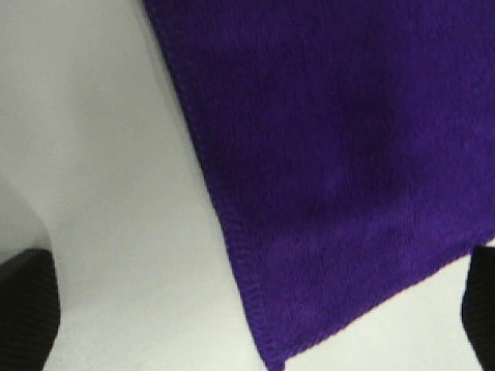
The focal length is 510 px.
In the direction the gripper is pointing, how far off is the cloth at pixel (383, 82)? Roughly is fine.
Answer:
4 centimeters
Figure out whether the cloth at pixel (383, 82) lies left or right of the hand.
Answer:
right
